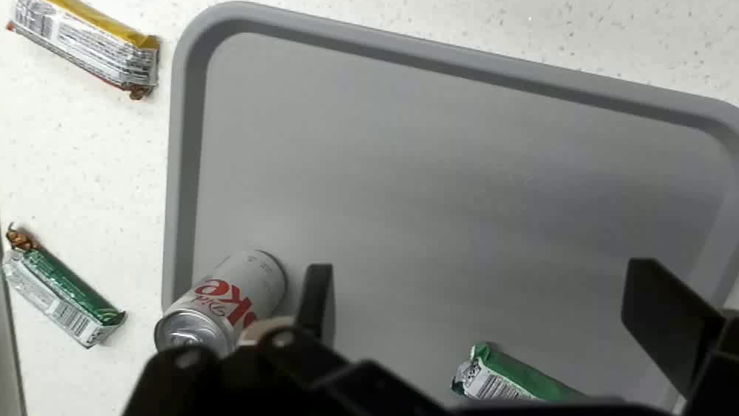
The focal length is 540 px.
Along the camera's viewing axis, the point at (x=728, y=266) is 14.0 inches out.
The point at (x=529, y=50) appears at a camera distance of 14.0 inches.
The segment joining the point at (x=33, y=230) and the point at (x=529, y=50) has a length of 17.8 inches.
